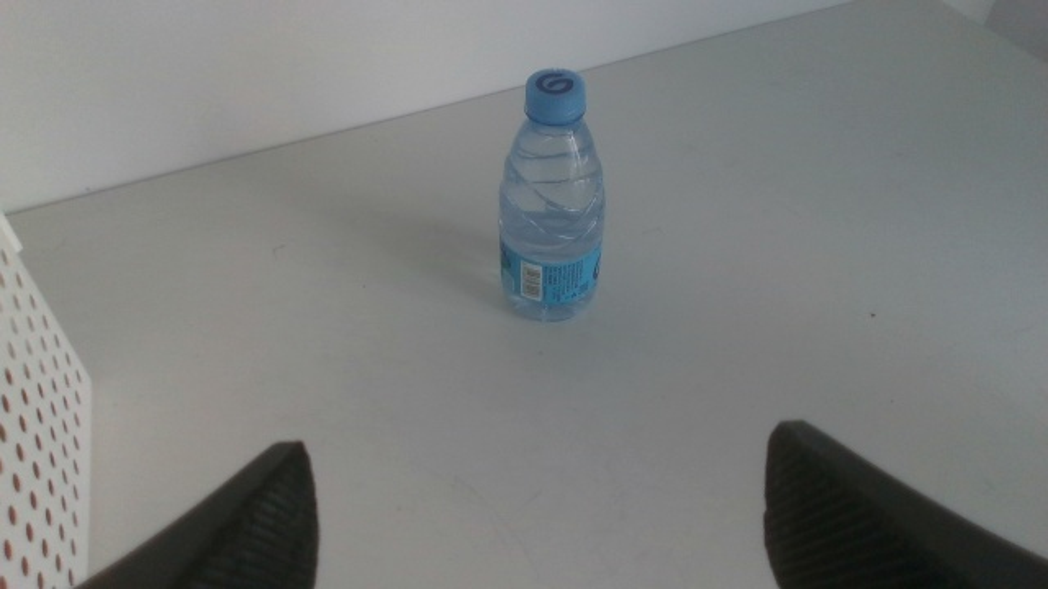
Before I do anything, I need to know how wide the bottle is. Measure in millimetres. Reply in plain English.
Answer: That'd be about 62 mm.
Estimate depth: the bottle. Measure in millimetres. Reply in plain English.
Answer: Estimated at 413 mm.
